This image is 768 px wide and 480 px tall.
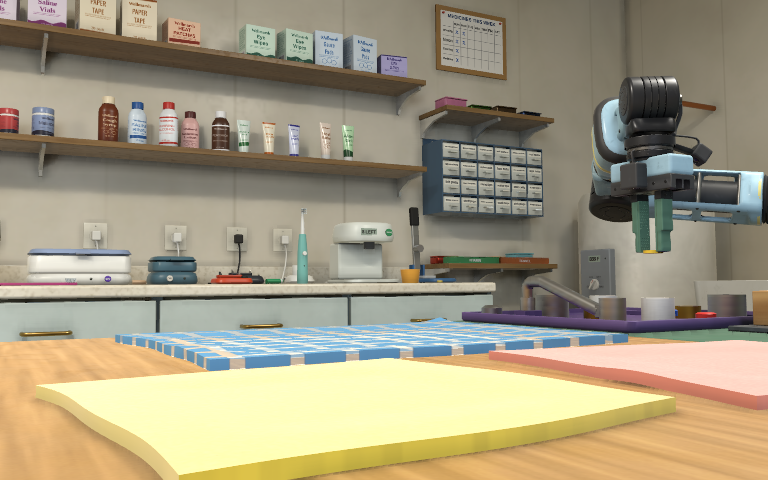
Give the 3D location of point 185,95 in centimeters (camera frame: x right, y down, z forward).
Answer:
(-64.7, -47.1, 236.4)

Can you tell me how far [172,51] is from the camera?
2187mm

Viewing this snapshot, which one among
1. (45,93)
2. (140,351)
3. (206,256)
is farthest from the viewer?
(206,256)

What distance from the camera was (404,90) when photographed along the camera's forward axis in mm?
2647

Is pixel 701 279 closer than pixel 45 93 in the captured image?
No

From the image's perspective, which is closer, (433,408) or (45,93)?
(433,408)

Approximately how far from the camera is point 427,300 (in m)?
2.148

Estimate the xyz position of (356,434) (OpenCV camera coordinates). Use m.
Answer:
(-0.009, 0.065, 0.243)

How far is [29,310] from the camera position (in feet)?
5.413

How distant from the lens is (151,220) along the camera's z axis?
2.291m

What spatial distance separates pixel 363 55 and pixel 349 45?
2.34 inches

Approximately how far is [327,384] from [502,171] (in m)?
2.469

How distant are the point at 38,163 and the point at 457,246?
149.8cm

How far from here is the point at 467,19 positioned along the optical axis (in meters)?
2.903

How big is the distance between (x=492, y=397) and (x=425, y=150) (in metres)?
2.460

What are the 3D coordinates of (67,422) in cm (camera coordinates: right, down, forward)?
(-13.2, 7.6, 30.2)

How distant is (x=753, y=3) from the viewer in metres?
2.765

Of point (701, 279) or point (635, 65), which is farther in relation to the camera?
point (635, 65)

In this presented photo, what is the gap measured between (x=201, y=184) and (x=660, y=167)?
1688 mm

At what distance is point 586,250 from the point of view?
8.968 feet

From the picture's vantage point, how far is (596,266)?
2.684 meters

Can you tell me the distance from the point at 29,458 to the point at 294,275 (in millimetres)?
1941

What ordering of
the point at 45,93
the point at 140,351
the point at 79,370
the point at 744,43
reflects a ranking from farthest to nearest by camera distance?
the point at 744,43 → the point at 45,93 → the point at 140,351 → the point at 79,370
